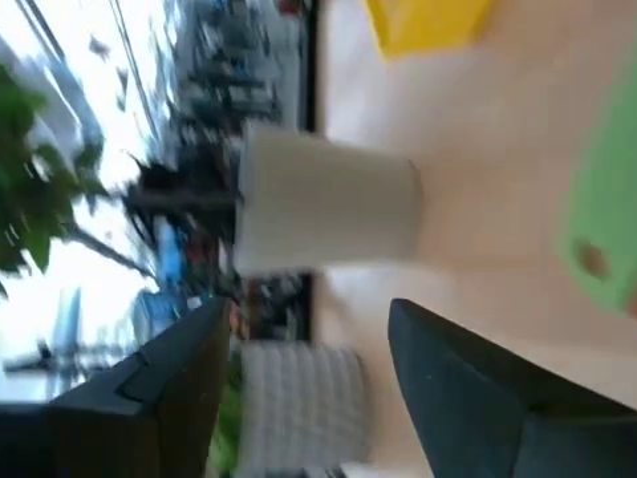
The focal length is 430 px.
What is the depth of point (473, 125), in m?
0.28
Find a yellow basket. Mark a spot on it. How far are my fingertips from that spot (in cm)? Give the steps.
Where the fingertips would meet: at (315, 311), depth ≈ 10.9 cm
Yellow basket: at (418, 25), depth ≈ 26.5 cm
Forward = object depth − fingertip depth = 26.5 − 10.9 = 15.6 cm
Right of the fingertips ≈ 7.9 cm
Down from the fingertips ≈ -14.9 cm
Total distance = √(forward² + right² + down²) = √(15.6² + 7.9² + (-14.9)²) = 23.0 cm
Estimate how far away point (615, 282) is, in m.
0.17
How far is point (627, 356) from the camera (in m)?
0.17
